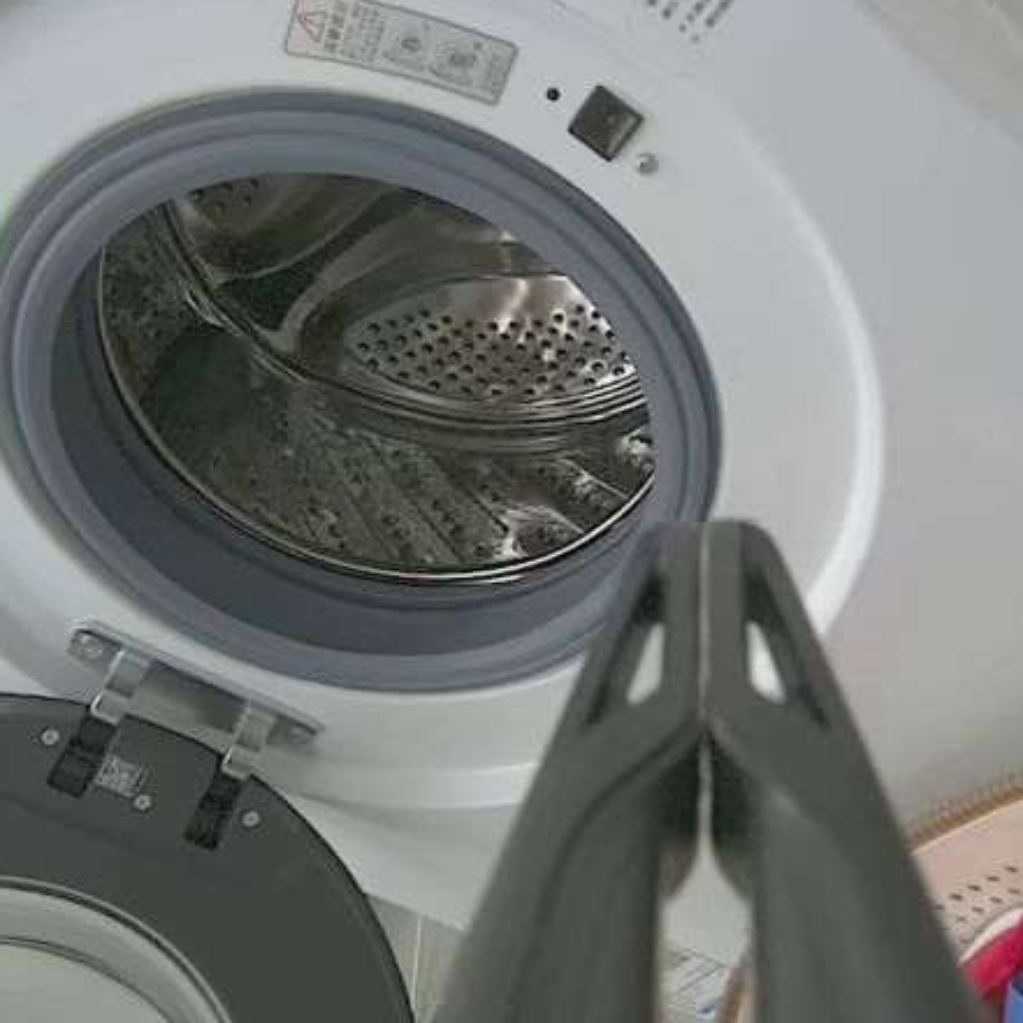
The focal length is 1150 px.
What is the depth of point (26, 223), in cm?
47.1
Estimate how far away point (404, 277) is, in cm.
90.8
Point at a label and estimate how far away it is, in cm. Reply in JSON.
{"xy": [351, 31], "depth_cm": 42.4}
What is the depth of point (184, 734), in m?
0.630
